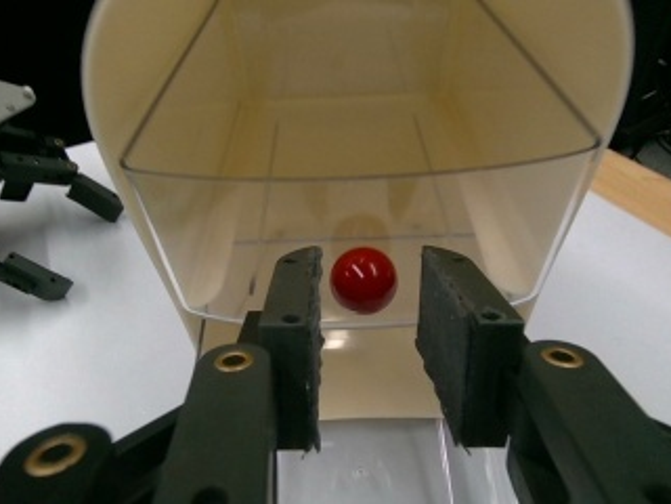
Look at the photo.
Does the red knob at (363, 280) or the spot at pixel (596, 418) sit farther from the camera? the red knob at (363, 280)
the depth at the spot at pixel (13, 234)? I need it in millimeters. 361 millimeters
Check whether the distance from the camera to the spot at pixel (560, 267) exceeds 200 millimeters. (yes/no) yes
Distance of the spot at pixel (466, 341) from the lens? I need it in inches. 3.0 inches
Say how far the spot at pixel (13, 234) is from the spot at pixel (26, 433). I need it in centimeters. 18.9 centimeters
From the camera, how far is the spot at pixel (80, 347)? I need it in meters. 0.280 meters
